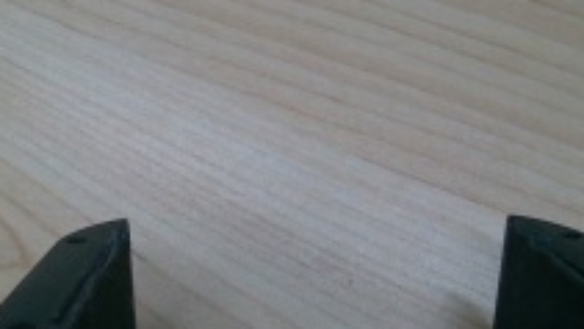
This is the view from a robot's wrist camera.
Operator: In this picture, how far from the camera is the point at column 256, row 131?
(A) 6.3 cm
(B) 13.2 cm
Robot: (B)
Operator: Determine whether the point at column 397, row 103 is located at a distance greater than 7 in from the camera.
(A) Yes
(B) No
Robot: (B)
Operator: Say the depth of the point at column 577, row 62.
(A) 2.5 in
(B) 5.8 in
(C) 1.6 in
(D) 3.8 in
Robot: (B)
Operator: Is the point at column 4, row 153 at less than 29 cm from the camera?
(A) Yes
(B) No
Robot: (A)
